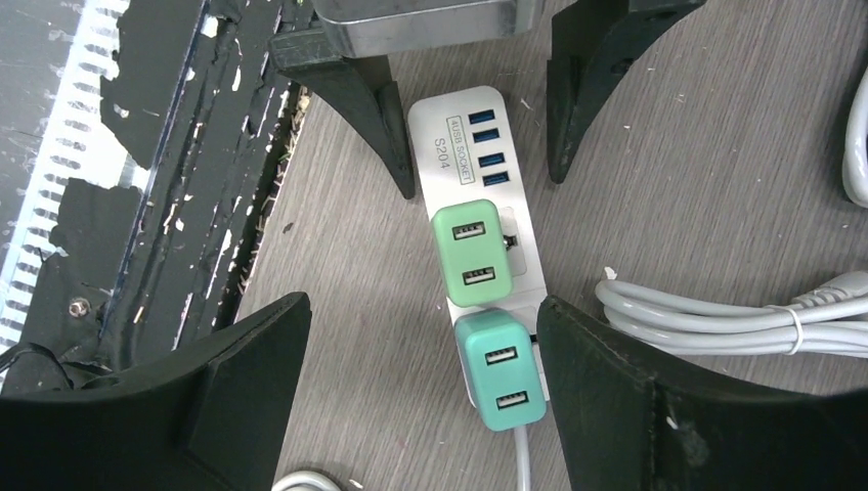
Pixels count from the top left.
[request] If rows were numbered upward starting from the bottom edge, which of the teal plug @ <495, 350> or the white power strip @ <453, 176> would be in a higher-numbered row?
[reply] the white power strip
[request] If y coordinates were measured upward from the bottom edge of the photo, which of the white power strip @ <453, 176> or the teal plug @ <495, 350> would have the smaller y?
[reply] the teal plug
